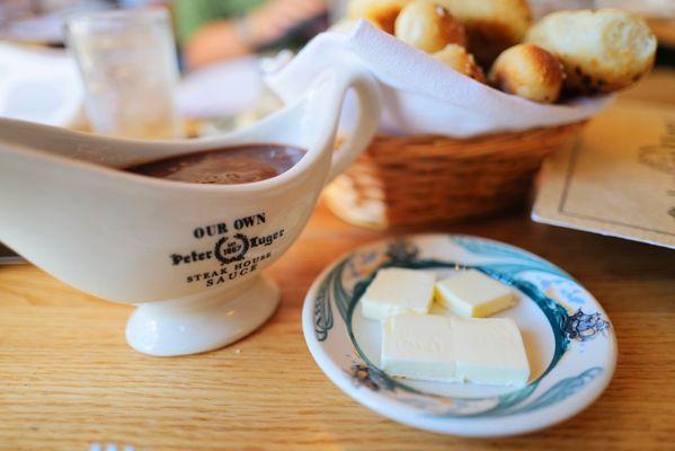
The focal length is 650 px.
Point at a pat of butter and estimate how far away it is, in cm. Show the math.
Pixel: (454, 350)
Edges: (382, 343), (526, 356)
Span in the image = √((526 − 382)² + (356 − 343)²) = 145 px
True span ≈ 7.2 cm
Distance from the camera = focal length × true span / span in the image = 650 × 7.2 / 145 = 32.3 cm
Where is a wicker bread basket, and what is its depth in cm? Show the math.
Pixel: (442, 177)
Edges: (325, 200), (579, 130)
Span in the image = √((579 − 325)² + (200 − 130)²) = 263 px
True span ≈ 18.1 cm
Distance from the camera = focal length × true span / span in the image = 650 × 18.1 / 263 = 44.7 cm
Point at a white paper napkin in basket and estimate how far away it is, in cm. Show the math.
Pixel: (422, 88)
Edges: (269, 74), (591, 115)
Span in the image = √((591 − 269)² + (115 − 74)²) = 325 px
True span ≈ 19.7 cm
Distance from the camera = focal length × true span / span in the image = 650 × 19.7 / 325 = 39.4 cm
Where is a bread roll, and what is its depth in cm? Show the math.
Pixel: (597, 47)
Edges: (527, 34), (653, 59)
Span in the image = √((653 − 527)² + (59 − 34)²) = 128 px
True span ≈ 8.1 cm
Distance from the camera = focal length × true span / span in the image = 650 × 8.1 / 128 = 41.1 cm
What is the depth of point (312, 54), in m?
0.403
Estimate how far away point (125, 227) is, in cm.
30.3
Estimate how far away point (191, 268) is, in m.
0.325
